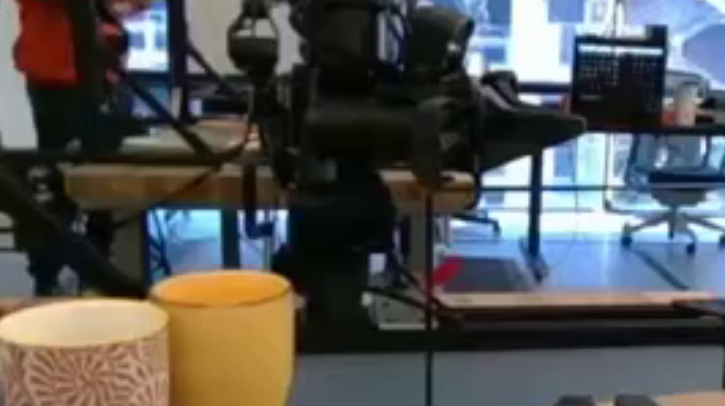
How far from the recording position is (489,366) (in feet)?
2.330

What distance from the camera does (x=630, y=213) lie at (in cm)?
483.6

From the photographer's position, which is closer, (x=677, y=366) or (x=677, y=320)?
(x=677, y=366)

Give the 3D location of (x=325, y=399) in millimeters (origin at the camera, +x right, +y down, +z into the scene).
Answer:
(-25, 142, 647)

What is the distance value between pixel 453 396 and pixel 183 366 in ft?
0.640

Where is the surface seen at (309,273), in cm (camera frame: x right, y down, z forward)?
(-4.2, 6.0, 76.2)

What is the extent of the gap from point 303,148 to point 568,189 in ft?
14.169

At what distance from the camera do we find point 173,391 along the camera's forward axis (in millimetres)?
576

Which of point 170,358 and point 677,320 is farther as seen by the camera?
point 677,320

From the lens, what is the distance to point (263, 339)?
56.7cm

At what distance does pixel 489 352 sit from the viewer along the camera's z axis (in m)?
0.744

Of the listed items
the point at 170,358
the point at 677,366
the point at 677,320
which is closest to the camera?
the point at 170,358

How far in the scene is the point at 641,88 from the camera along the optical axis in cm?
433.5

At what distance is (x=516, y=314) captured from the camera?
0.822 metres

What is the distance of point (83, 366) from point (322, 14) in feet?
1.014

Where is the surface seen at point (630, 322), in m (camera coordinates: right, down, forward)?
(0.246, 0.109, 0.789)

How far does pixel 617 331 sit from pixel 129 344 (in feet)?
1.484

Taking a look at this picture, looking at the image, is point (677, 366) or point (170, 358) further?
point (677, 366)

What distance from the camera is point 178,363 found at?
56.5 cm

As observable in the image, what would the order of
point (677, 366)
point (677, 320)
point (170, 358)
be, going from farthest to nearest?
point (677, 320) → point (677, 366) → point (170, 358)

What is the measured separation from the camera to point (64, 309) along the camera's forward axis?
0.545 meters

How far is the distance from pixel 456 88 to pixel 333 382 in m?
0.237

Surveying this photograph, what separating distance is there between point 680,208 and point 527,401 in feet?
14.540
